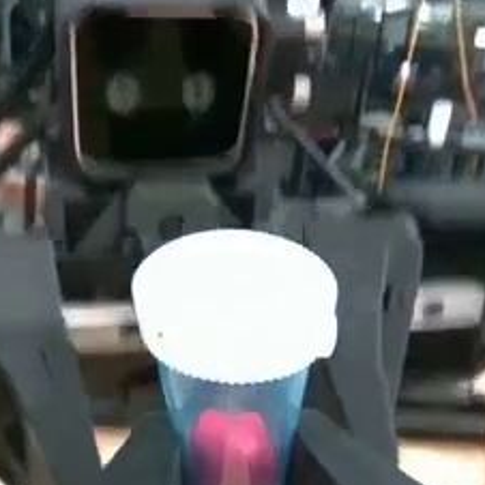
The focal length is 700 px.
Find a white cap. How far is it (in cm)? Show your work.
Location: (232, 288)
Edges: (134, 306), (335, 306)
Apparent size = 335 − 134 = 201 px
Real size ≈ 2.4 cm
Distance from the camera = focal length × real size ÷ apparent size = 700 × 2.4 ÷ 201 = 8.4 cm
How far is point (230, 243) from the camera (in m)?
0.095
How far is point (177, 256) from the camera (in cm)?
9.3
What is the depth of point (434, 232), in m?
0.176
